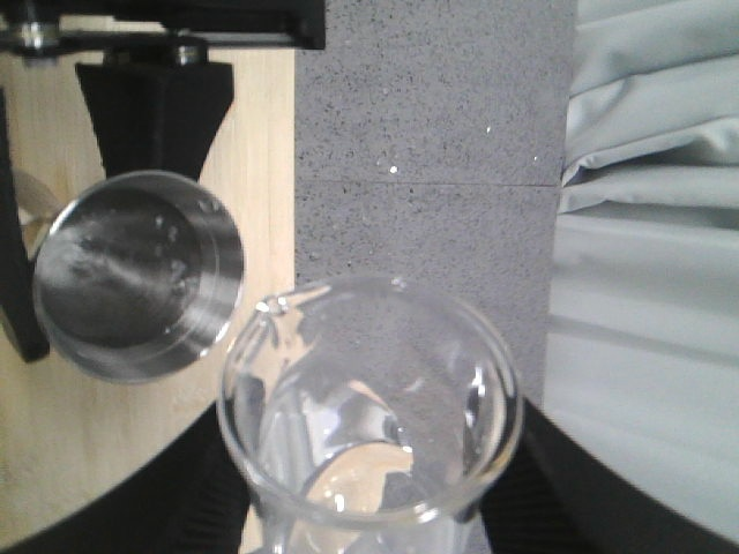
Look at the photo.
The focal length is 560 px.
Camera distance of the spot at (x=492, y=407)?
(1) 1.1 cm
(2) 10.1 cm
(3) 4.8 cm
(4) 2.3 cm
2
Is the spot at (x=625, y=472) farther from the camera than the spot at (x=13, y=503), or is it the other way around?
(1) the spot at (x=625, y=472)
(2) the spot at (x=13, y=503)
1
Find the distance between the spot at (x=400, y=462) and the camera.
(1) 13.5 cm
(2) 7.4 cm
1
